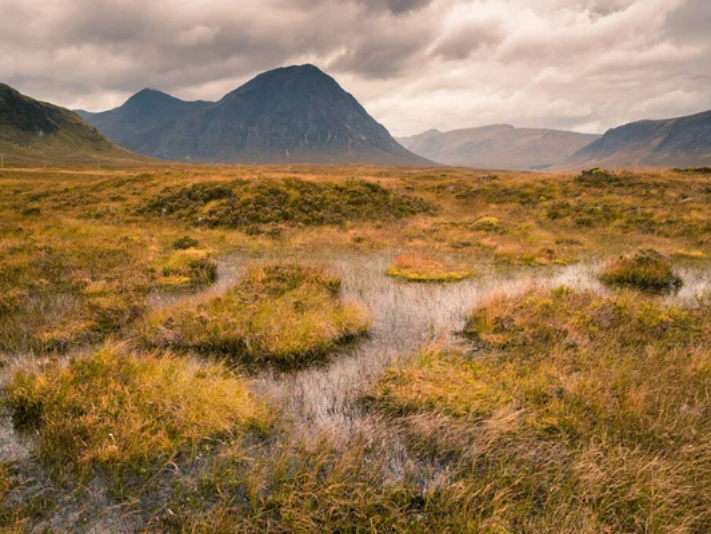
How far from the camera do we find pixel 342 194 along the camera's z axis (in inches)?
1443

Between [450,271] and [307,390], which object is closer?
[307,390]

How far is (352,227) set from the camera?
97.7ft

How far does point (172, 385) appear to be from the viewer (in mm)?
7379

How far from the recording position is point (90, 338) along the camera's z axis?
33.1ft

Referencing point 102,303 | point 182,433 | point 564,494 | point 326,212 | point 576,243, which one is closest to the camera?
point 564,494

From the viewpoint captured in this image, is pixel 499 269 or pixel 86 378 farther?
pixel 499 269

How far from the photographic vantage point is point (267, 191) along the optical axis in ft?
114

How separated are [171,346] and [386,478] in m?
6.72

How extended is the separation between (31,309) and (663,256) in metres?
26.0

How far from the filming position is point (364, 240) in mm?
25021

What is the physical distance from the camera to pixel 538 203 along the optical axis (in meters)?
37.8

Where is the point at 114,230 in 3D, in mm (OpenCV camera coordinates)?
(-16897, -2569, 25595)

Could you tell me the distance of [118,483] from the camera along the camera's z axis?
17.9 ft

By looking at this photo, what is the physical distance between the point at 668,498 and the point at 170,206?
1401 inches

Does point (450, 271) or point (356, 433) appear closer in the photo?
point (356, 433)

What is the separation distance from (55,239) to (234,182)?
17715 mm

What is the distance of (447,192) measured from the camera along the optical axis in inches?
1726

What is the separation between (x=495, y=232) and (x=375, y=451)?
930 inches

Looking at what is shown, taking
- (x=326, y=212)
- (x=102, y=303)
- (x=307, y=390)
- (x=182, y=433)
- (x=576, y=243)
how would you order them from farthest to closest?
(x=326, y=212) > (x=576, y=243) > (x=102, y=303) > (x=307, y=390) > (x=182, y=433)

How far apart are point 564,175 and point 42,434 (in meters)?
54.0

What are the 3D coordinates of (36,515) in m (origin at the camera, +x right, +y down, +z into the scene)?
(-4.27, 3.33, 4.86)

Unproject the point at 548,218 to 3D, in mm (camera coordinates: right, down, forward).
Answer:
(16423, -4160, 32944)
